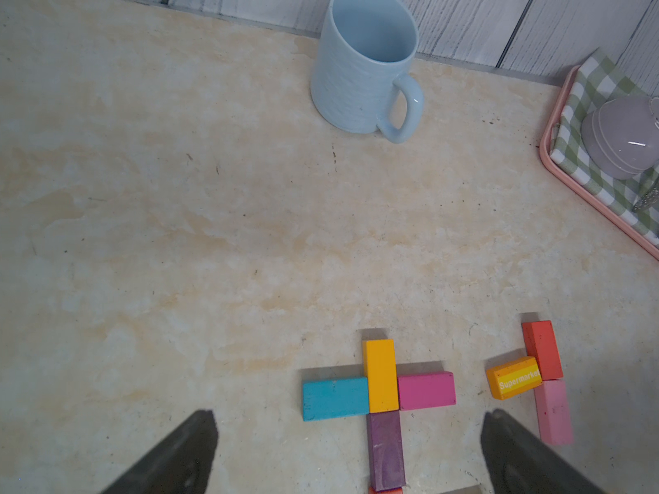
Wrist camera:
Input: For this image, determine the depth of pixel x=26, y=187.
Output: In this image, the depth of pixel x=26, y=187 is roughly 0.247 m.
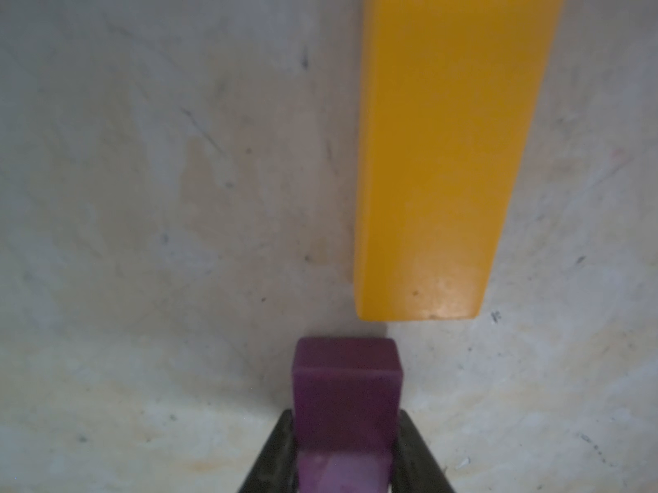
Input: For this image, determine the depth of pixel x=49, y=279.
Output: In this image, the depth of pixel x=49, y=279 is roughly 0.071 m.
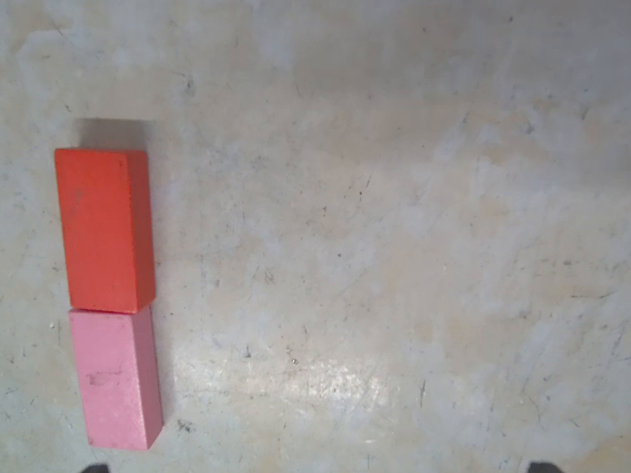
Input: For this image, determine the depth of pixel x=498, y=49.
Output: In this image, the depth of pixel x=498, y=49 is roughly 0.143 m.
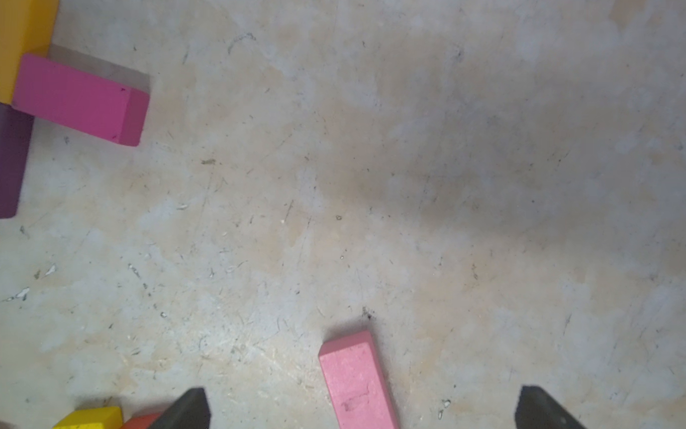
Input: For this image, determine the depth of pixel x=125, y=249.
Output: In this image, the depth of pixel x=125, y=249 is roughly 0.199 m.
